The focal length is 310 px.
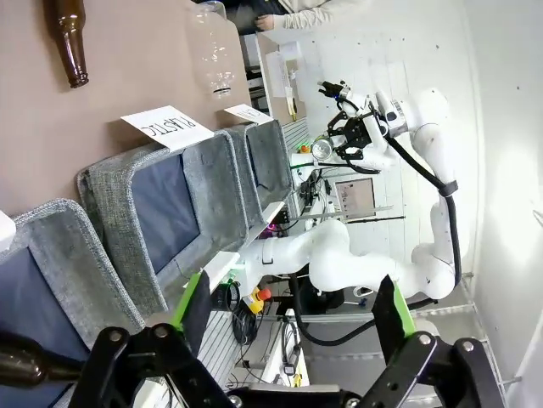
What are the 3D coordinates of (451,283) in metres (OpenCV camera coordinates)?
(0.480, 0.200, 0.709)

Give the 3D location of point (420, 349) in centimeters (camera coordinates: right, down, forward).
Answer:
(4.7, 4.5, 8.3)

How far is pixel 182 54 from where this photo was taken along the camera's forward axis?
1.914ft

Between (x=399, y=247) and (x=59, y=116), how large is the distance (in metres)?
4.01

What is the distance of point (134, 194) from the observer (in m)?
0.43

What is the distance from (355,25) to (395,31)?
462 mm

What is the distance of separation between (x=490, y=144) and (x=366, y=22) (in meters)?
1.93

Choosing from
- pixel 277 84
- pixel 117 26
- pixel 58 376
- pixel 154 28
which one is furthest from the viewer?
pixel 277 84

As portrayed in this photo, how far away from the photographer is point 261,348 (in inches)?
44.87

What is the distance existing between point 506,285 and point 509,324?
1.397 feet

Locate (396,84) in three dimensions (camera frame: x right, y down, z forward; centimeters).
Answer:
(138.8, -137.5, 304.8)

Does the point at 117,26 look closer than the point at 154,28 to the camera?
Yes

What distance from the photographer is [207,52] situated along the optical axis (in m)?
0.69

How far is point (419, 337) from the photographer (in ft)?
0.29

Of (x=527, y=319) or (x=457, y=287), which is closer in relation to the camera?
(x=527, y=319)

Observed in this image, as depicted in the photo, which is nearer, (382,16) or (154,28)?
(154,28)

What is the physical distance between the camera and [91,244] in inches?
10.15

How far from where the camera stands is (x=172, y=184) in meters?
0.53

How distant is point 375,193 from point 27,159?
3.65 meters

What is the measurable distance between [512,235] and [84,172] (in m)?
3.40

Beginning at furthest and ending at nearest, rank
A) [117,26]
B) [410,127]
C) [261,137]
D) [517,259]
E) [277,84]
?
[517,259] → [277,84] → [261,137] → [410,127] → [117,26]

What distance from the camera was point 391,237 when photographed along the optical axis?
3.74m

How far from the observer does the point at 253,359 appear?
110.5 cm
